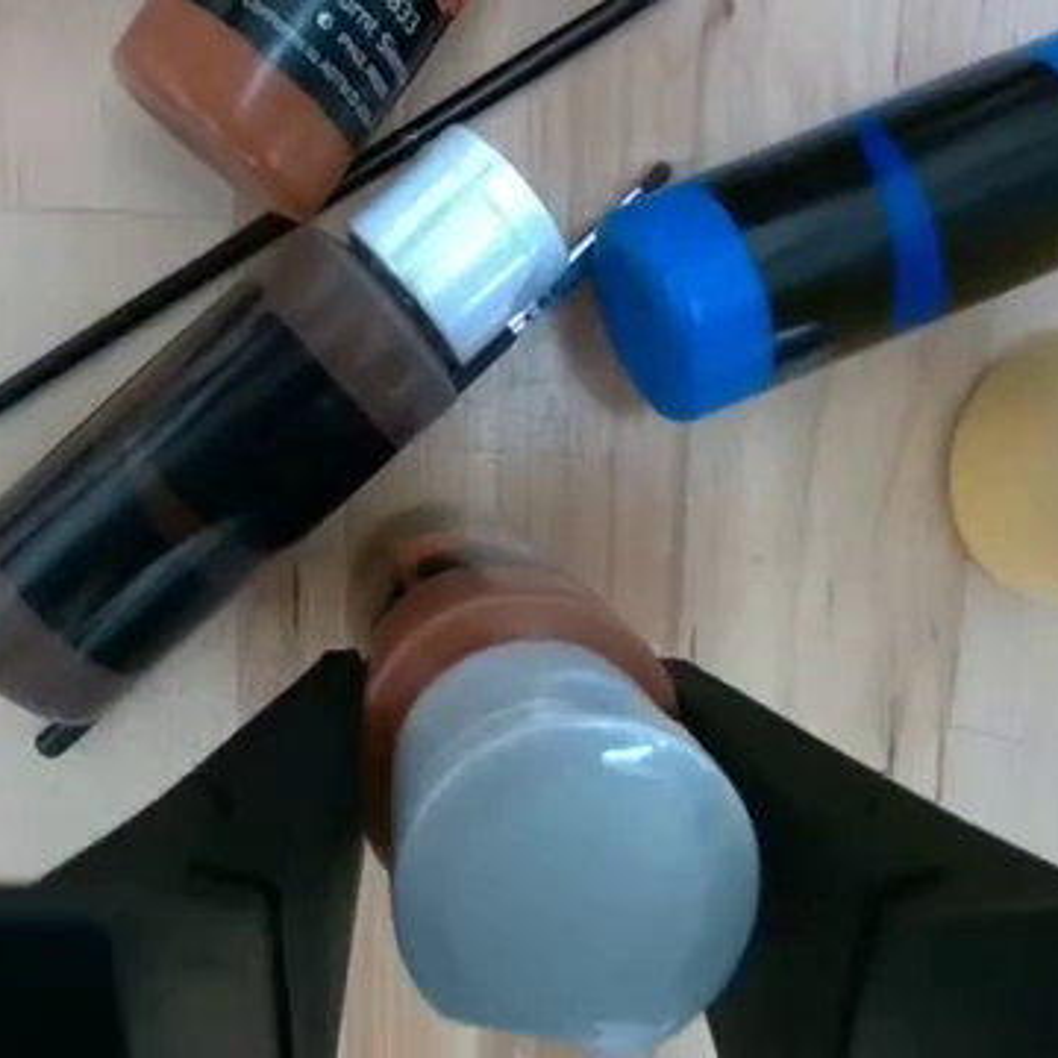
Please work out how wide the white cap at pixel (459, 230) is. ~0.9 inches
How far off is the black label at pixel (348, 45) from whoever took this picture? ~4.8 inches
